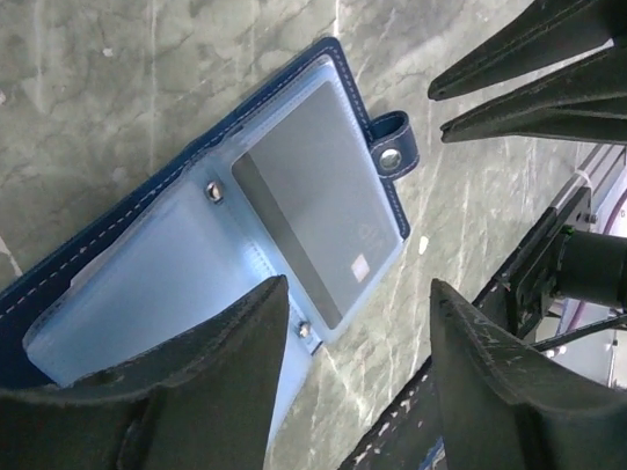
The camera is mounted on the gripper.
[request] For this image, determine the depth of the surface at column 296, row 343. Give it in inches.
[reply] Around 7.7in.
[request] For this image, determine the depth of the surface at column 587, row 2. Give it in inches.
[reply] Around 5.5in.
[request] For this image, determine the depth of the surface at column 531, row 204. Give it in inches.
[reply] Around 15.3in.
